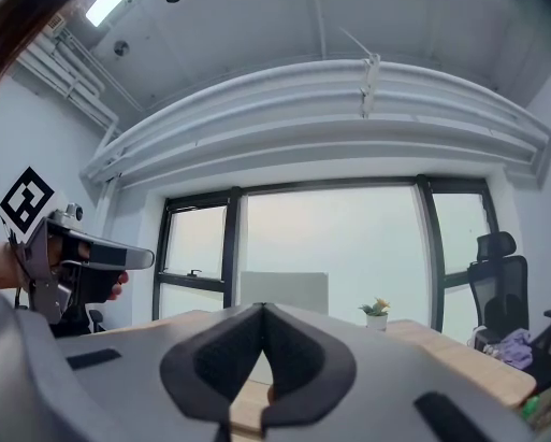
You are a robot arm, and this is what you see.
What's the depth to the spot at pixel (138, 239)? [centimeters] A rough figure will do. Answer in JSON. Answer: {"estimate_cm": 132}
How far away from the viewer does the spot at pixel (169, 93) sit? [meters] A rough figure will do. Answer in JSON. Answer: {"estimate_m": 1.67}
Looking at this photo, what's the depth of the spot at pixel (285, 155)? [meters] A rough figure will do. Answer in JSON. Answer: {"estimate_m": 1.20}
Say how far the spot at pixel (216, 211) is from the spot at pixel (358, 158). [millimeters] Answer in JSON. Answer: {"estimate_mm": 1330}
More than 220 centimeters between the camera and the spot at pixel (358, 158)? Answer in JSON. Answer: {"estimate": false}
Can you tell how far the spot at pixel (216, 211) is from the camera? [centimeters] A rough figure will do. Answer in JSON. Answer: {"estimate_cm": 157}
